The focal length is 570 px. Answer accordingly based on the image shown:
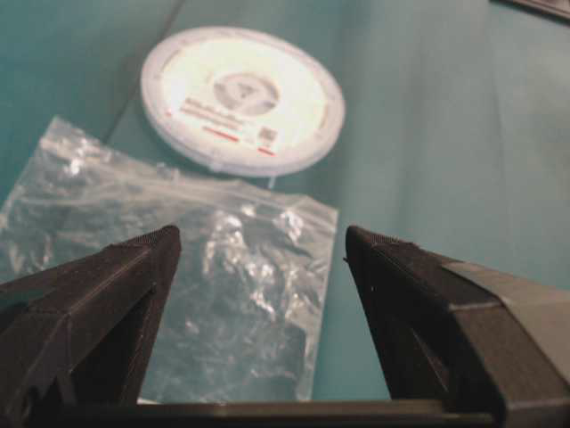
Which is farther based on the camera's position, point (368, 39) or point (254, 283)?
point (368, 39)

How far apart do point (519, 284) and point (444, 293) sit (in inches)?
0.52

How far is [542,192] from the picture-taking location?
50.3 cm

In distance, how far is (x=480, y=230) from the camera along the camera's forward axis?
0.459m

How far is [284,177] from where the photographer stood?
448 mm

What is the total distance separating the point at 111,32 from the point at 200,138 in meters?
0.151

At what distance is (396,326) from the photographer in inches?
5.14

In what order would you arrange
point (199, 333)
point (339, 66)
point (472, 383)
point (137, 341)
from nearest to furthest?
1. point (472, 383)
2. point (137, 341)
3. point (199, 333)
4. point (339, 66)

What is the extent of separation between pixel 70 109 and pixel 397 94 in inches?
11.63

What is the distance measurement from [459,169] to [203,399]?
30.1cm

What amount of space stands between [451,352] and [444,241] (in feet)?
1.224

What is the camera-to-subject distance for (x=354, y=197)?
0.451 meters

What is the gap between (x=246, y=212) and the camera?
1.363 ft

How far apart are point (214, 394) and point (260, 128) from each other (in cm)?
22.1

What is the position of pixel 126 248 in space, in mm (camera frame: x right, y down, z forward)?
(-32, 8, 125)

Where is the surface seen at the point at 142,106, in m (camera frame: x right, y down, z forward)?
(-0.107, -0.084, 0.460)

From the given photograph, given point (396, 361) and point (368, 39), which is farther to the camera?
point (368, 39)

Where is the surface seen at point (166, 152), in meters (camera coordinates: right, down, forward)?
(-0.084, -0.045, 0.438)

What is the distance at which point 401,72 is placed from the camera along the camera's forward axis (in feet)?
1.847

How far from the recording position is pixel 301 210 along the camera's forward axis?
1.403 ft

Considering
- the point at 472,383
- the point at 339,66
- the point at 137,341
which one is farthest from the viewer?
the point at 339,66

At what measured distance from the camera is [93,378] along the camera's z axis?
0.120 m
